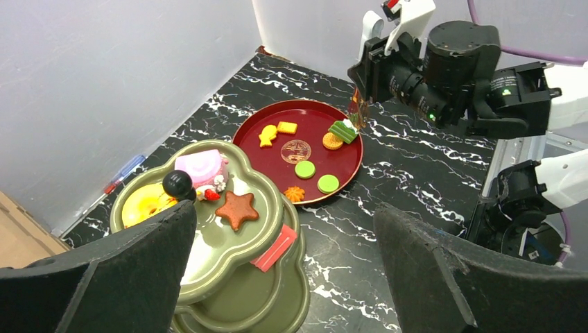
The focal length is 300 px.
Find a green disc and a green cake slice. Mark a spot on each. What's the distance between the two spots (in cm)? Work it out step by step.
Green disc: pixel (305, 169), depth ≈ 66.5 cm
Green cake slice: pixel (340, 130), depth ≈ 67.3 cm
Difference in the image plane ≈ 11.8 cm
Depth difference = 67.3 - 66.5 = 0.8 cm
Total distance = sqrt(difference in the image plane^2 + depth difference^2) = sqrt(11.8^2 + 0.8^2) = 11.8 cm
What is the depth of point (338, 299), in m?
0.517
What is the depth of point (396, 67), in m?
0.408
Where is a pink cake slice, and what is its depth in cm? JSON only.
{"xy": [202, 164], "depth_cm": 35.7}
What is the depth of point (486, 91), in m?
0.337
